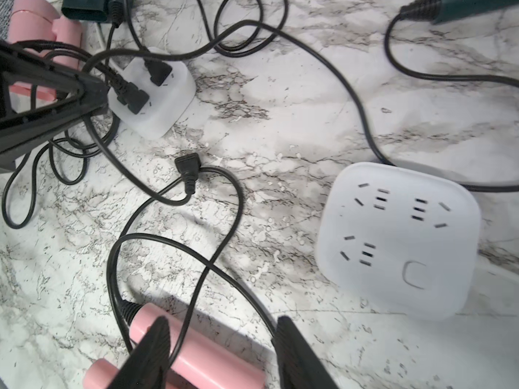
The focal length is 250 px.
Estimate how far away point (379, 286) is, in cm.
17.9
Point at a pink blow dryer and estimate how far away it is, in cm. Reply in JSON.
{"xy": [218, 373], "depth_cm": 19.2}
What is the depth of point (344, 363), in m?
0.197
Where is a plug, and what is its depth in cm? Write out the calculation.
Pixel: (160, 69)
Edges: (144, 62), (166, 77)
Span in pixels = √((166 − 144)² + (77 − 62)²) = 27 px
Actual span ≈ 3.2 cm
Depth = focal length × actual span ÷ span in pixels = 250 × 3.2 ÷ 27 = 29.6 cm
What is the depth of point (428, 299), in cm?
16.9
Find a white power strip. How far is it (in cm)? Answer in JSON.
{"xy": [170, 96], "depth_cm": 29.4}
